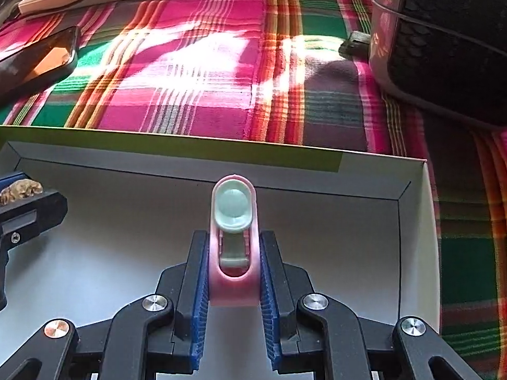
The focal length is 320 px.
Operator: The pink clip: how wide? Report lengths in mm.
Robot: 17
